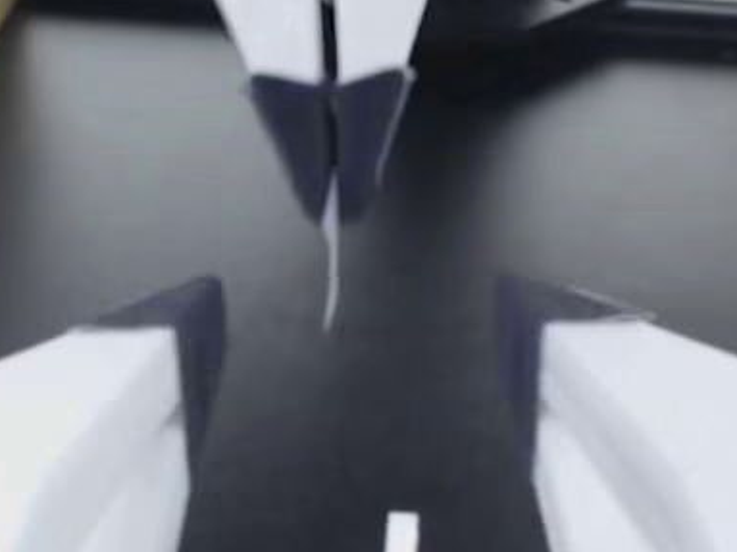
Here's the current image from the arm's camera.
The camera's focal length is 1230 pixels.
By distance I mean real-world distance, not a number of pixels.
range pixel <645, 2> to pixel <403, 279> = 25 cm.
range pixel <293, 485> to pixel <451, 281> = 12 cm.
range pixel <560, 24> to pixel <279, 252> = 22 cm.
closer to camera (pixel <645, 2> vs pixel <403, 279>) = Pixel <403, 279>.
